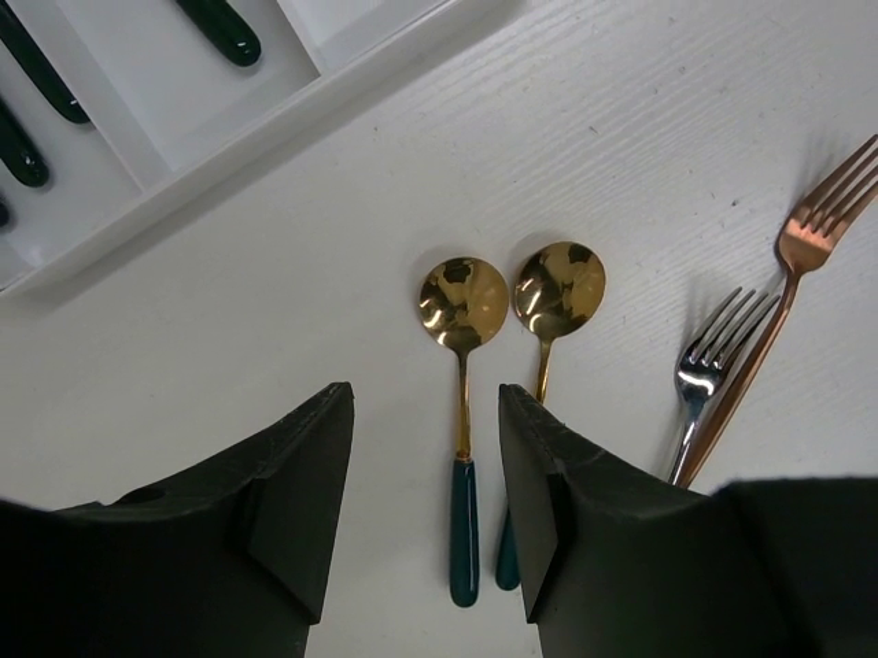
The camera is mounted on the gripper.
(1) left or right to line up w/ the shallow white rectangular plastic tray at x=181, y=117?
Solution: left
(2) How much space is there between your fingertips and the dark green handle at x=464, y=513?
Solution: 0.143 meters
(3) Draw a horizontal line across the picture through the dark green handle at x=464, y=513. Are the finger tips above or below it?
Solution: above
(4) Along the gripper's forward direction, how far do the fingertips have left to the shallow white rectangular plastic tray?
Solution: 0.129 meters
